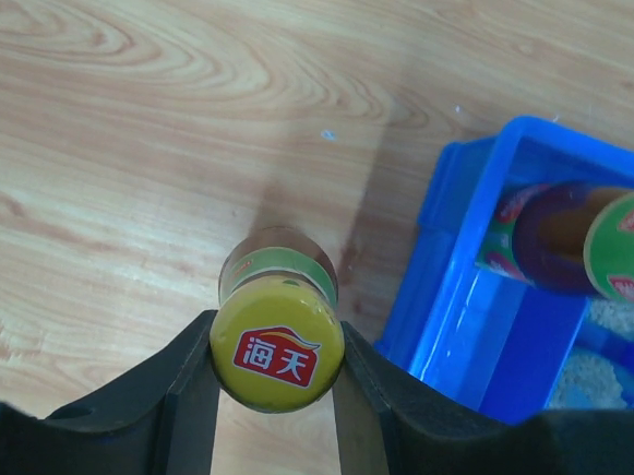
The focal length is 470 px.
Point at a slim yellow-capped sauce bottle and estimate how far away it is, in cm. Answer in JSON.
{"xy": [277, 333], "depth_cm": 11.0}
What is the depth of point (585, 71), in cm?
29.4
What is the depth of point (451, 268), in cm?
22.3
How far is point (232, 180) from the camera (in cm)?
29.5
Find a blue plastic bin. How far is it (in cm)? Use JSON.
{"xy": [479, 333], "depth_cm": 31.5}
